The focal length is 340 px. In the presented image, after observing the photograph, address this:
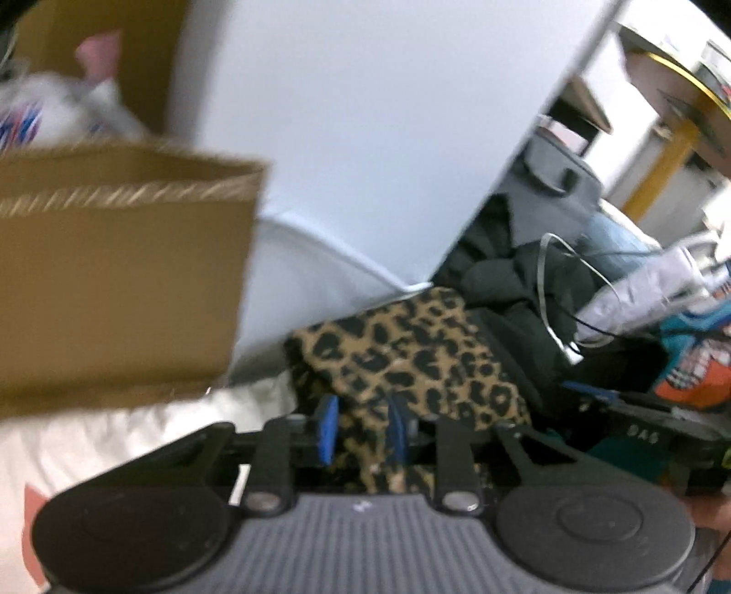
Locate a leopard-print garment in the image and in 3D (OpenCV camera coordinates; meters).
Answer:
[402, 361], at (0.030, 0.031, 0.259)

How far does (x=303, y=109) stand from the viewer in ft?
0.487

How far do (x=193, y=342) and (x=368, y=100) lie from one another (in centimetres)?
19.6

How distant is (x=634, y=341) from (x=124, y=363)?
1.445 ft

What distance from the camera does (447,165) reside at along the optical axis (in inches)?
8.97

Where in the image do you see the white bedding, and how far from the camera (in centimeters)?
(114, 438), 19.9 centimeters

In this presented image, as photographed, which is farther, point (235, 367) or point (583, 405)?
point (235, 367)

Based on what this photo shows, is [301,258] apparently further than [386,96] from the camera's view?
Yes

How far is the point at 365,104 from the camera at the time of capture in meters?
0.161

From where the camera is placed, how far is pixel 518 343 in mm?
356

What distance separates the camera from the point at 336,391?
0.740ft

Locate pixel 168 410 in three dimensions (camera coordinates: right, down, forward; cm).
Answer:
(-15.1, 6.9, 22.3)

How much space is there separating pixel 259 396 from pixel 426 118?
248mm

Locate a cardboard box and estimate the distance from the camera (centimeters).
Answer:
[119, 278], 14.3 centimeters

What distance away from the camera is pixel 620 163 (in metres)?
1.775

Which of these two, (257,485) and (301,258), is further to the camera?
(301,258)

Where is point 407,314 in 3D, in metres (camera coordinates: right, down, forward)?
(0.038, -0.006, 0.291)

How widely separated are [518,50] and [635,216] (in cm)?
101.8

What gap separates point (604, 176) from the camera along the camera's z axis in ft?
6.176

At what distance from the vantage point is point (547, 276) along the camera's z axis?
44.9 centimetres
